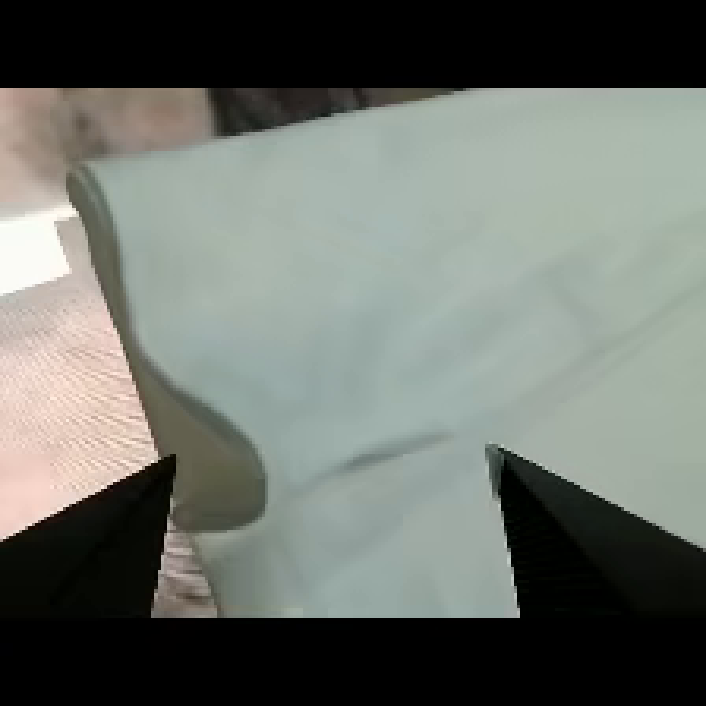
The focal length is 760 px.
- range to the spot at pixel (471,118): 31.3 cm
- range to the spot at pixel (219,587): 23.5 cm
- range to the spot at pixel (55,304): 21.4 cm
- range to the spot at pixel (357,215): 27.5 cm
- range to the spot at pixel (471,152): 31.0 cm
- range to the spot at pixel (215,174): 24.7 cm
